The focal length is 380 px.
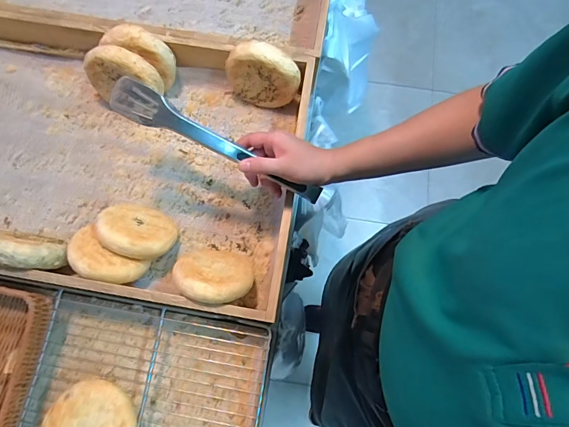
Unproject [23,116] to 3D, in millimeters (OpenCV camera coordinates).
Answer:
(-457, -170, 638)

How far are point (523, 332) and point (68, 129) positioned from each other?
0.688 meters

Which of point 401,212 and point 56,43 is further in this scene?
point 401,212

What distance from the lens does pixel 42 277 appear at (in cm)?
48.2

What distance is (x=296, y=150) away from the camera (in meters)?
0.470

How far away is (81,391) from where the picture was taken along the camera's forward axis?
1.513ft

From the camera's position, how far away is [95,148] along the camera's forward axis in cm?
62.3

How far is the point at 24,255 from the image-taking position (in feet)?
1.542

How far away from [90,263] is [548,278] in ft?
1.578

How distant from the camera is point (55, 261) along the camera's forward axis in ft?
1.617

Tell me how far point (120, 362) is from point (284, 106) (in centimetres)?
47.6

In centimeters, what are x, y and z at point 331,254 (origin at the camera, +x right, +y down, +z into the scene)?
(17.6, 15.9, 146.0)

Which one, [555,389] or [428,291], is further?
[428,291]

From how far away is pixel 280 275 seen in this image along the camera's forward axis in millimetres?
500

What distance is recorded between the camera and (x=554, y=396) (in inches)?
7.52

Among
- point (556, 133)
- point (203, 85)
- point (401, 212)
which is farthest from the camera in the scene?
point (401, 212)

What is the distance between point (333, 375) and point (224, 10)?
72.0 centimetres

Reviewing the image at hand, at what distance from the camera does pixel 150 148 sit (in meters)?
0.621

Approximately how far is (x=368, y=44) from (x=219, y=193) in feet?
2.022

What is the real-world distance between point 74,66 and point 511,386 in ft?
2.525

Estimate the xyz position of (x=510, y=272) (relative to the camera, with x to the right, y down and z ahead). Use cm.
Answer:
(12.7, 3.3, 22.1)

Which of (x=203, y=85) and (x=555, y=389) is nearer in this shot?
(x=555, y=389)

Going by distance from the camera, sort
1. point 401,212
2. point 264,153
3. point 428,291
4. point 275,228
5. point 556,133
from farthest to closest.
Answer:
point 401,212, point 275,228, point 264,153, point 428,291, point 556,133
